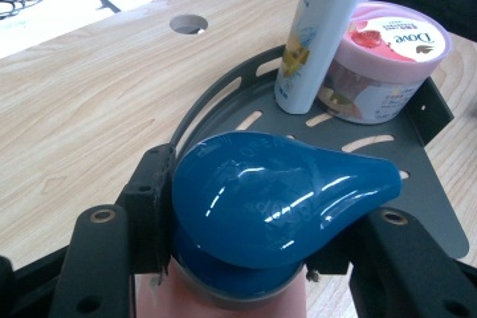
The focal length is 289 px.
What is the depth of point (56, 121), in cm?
26.7
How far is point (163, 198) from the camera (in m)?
0.081
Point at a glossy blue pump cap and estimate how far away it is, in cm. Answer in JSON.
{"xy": [281, 199], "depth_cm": 6.8}
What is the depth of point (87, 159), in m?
0.242
